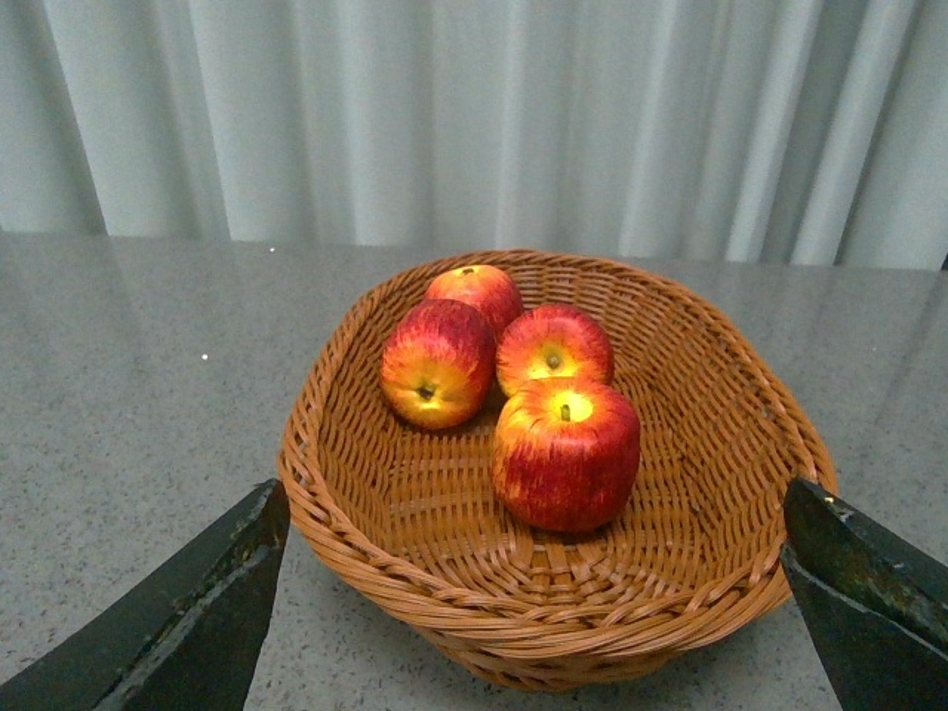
How far off is the apple basket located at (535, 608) from the hand's fingertips?

The fingertips are 9.6 cm from the apple basket.

